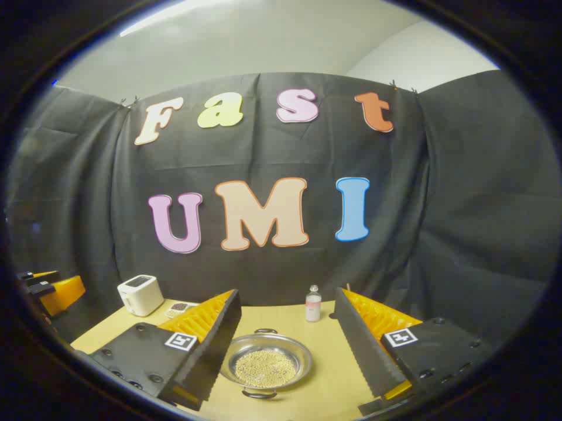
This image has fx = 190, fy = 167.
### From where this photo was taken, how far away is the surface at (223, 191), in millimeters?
733 mm

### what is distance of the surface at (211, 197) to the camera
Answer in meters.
0.728 m

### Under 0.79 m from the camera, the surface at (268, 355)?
yep

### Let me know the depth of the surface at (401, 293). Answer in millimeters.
777 mm

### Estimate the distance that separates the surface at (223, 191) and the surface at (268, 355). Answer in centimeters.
70.3 cm

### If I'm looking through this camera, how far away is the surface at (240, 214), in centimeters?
75.2 cm

